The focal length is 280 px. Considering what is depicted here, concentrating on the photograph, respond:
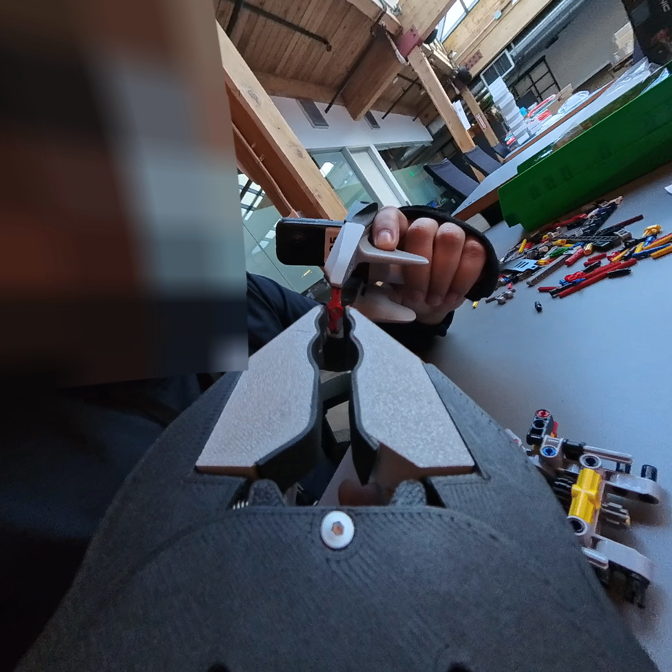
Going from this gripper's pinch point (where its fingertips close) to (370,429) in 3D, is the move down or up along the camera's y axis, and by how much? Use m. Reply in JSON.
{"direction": "down", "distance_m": 0.038}

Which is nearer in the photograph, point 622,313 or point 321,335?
point 321,335

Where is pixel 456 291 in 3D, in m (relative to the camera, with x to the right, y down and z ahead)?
(0.096, -0.036, 0.225)

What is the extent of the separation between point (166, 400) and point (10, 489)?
0.12 metres

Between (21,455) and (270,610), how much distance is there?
0.28 meters

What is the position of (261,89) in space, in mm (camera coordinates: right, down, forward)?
(-298, -984, 1125)

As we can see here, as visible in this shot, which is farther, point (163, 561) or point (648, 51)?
point (648, 51)

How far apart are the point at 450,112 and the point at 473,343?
529.3 cm

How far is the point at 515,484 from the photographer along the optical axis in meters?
0.06

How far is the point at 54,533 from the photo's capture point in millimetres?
196

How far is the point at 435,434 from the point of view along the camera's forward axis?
7.2cm

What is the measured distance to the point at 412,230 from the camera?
21.4 cm

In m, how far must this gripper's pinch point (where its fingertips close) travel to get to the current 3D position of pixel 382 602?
0.12

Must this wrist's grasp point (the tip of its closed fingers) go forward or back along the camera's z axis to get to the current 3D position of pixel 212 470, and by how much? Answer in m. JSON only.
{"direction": "back", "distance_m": 0.089}

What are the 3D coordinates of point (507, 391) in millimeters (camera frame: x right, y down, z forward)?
(142, 46, 233)

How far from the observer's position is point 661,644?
93 millimetres

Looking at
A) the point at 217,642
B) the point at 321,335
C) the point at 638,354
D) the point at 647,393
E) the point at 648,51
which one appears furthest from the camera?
the point at 648,51

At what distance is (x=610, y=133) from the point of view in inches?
15.88

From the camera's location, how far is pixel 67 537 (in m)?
0.20

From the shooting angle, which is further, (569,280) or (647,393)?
(569,280)

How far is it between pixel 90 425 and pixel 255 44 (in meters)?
4.41

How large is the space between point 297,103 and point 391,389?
16.852ft

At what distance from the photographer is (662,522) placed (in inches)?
4.55

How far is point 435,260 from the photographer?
0.21 meters

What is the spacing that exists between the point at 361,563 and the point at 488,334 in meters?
0.33

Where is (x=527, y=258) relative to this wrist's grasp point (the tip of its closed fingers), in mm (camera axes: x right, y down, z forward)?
(288, -103, 271)

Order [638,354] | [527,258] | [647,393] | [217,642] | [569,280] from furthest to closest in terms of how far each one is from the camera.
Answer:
[527,258], [569,280], [638,354], [647,393], [217,642]
